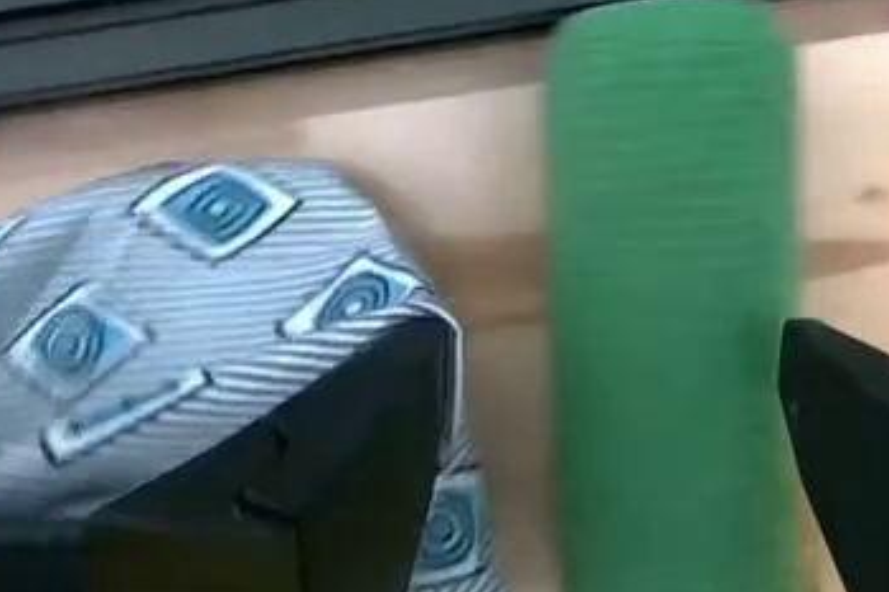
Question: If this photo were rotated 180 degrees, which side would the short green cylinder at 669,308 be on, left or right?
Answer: Left.

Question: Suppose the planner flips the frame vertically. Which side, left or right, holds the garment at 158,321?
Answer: Left.

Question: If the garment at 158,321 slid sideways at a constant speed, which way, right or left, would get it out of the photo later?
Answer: Right.

